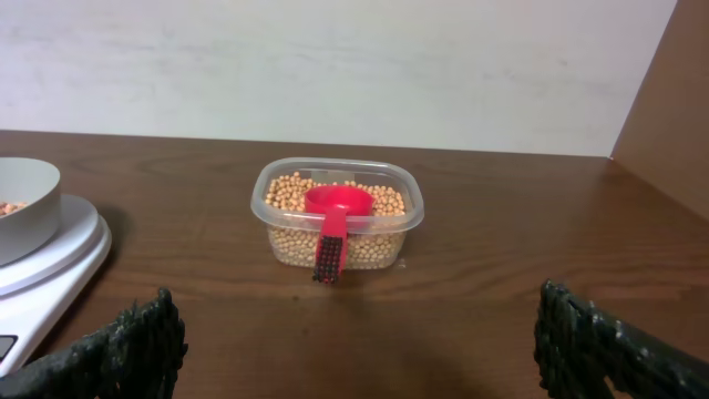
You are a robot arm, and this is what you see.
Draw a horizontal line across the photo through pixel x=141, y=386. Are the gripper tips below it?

No.

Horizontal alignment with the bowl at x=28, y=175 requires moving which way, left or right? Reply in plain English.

The bowl at x=28, y=175 is positioned to the gripper's left.

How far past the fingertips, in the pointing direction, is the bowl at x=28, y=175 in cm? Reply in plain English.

The remaining forward travel before the fingers are even with the bowl at x=28, y=175 is 22.6cm.

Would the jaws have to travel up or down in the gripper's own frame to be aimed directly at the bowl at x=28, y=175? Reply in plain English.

In the gripper's own frame, pointing straight at the bowl at x=28, y=175 requires the gripper to move down.

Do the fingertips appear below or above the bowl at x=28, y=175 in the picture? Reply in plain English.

The fingertips appear below the bowl at x=28, y=175 in the picture.

